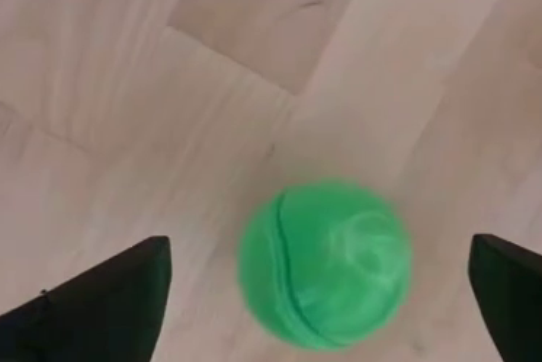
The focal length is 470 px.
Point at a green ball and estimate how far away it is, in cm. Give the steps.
Position in the image: (324, 244)
Edge pixels: (239, 265), (410, 265)
Apparent size = 410 - 239 = 171 px
True size ≈ 4.8 cm
Distance from the camera = focal length · true size / apparent size = 470 · 4.8 / 171 = 13.2 cm
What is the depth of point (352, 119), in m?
0.160
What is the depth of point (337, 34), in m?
0.154
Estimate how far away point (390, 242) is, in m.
0.128
